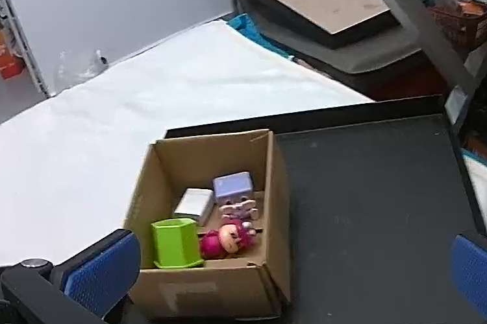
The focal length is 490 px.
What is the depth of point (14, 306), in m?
0.073
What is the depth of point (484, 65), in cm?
95.7
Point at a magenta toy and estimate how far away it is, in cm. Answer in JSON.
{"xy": [232, 238], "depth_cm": 51.0}
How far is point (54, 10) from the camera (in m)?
1.638
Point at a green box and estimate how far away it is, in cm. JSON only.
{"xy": [177, 249], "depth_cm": 48.3}
